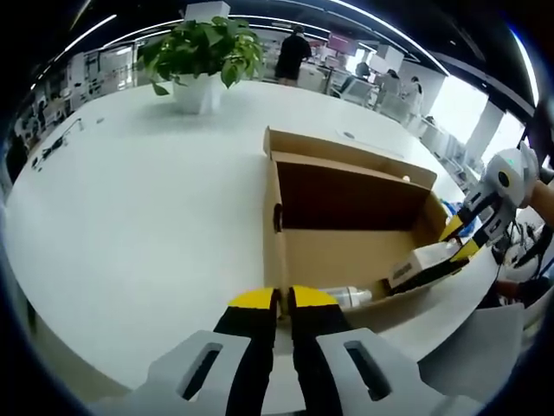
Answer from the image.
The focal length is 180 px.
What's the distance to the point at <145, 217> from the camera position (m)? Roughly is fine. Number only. 0.21
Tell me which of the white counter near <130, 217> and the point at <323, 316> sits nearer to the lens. point at <323, 316>
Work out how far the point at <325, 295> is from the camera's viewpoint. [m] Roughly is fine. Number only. 0.09
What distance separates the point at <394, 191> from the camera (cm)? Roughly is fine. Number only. 24
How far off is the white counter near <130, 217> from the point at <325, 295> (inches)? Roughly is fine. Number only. 11
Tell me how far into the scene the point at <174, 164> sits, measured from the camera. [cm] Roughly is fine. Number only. 29
